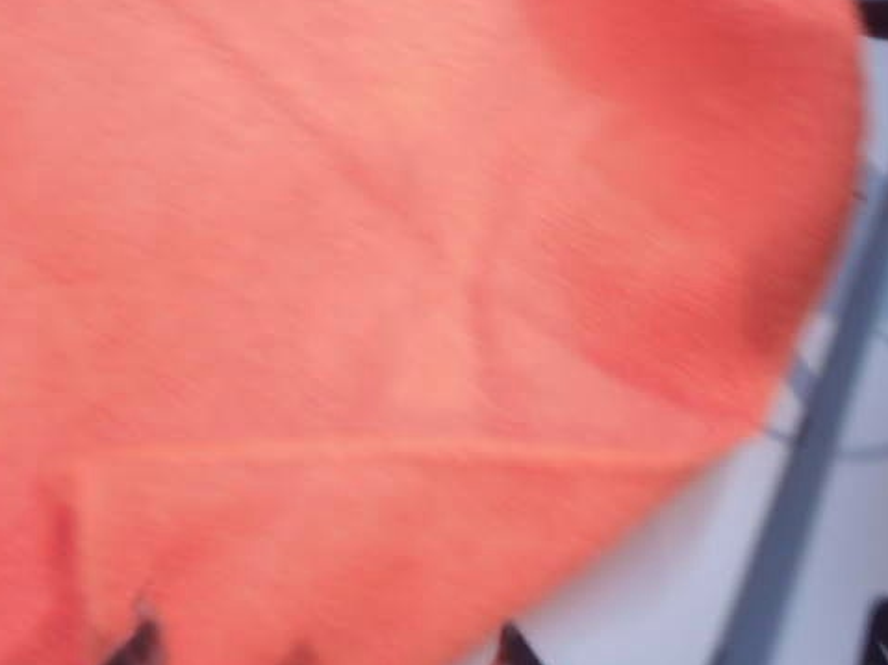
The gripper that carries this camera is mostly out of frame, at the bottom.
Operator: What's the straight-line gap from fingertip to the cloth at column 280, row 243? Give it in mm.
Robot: 113 mm
